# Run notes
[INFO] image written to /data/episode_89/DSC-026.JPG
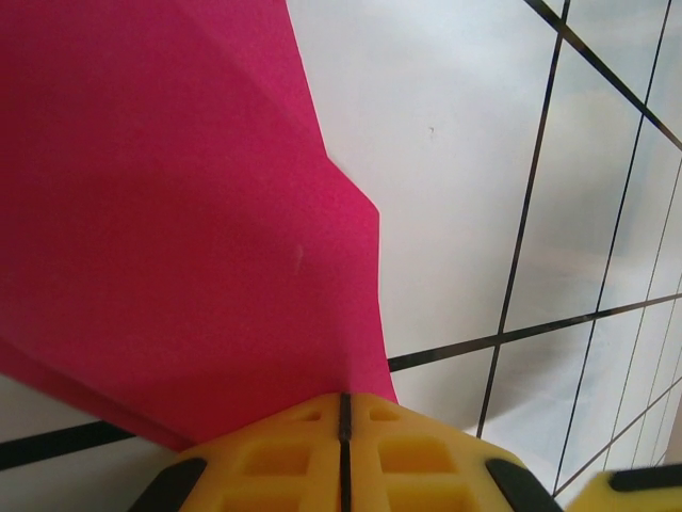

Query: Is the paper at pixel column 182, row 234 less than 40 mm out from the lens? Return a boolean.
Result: False
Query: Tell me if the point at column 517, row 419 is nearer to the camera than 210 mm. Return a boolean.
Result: True
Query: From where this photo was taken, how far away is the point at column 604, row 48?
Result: Roughly 153 mm.
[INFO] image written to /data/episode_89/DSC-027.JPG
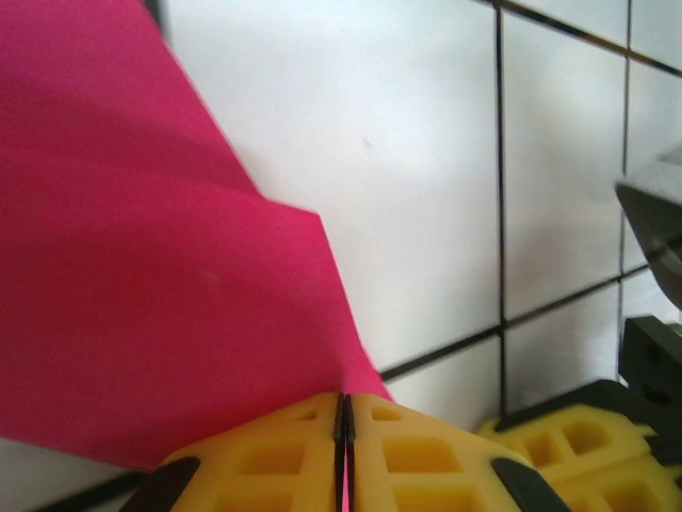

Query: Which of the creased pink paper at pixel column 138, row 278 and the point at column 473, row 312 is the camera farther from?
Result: The point at column 473, row 312.
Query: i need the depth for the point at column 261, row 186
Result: Roughly 82 mm.
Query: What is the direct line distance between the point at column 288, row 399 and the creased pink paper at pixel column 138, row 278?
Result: Roughly 38 mm.
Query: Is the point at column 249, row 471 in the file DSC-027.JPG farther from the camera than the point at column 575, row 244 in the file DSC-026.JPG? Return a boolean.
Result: False
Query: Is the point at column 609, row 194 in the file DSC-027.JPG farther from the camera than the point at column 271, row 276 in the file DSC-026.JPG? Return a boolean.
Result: True
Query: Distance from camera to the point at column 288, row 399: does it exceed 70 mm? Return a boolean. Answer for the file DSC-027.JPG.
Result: True
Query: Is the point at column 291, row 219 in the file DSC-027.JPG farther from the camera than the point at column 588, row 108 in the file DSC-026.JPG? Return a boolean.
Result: False
